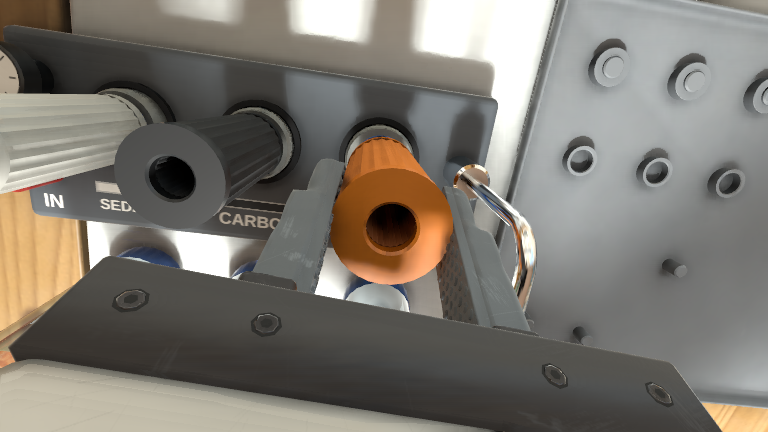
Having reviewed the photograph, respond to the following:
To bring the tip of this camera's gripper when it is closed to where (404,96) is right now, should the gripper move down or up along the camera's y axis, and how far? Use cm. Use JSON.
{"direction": "up", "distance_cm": 7.3}

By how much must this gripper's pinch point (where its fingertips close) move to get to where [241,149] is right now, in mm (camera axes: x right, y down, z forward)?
(-68, -22, 14)

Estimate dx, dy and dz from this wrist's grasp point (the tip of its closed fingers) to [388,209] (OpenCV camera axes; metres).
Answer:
(0.000, 0.006, 0.021)

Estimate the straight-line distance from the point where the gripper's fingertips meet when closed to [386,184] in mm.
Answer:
35

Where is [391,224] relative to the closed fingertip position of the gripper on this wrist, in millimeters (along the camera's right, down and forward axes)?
(1, 13, 0)

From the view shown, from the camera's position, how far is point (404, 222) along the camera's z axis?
14.6 centimetres

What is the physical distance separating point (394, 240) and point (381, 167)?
0.102ft

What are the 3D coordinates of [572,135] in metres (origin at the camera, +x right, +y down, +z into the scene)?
(0.151, -0.064, 0.288)

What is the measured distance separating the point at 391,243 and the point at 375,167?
0.03 metres

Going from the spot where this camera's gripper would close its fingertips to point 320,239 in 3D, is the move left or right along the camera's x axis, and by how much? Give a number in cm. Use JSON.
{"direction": "left", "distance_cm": 2.0}

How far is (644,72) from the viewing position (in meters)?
0.28

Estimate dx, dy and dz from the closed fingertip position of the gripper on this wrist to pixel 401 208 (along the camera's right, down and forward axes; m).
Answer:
(0.006, 0.006, 0.010)

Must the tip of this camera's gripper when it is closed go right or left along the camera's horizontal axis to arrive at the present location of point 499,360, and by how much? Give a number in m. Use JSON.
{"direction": "right", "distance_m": 0.018}

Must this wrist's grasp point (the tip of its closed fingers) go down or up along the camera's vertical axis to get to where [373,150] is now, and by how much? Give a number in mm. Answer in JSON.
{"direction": "up", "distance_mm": 20}

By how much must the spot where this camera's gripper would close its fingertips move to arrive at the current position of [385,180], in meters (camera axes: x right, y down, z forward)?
(-0.002, -0.002, -0.036)

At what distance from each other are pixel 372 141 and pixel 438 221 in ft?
0.29

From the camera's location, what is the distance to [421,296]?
0.33m

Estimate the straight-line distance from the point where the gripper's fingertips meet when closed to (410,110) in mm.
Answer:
119

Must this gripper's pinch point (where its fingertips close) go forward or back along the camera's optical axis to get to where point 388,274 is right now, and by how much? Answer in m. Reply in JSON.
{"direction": "back", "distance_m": 0.025}

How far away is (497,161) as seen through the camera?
29.6cm
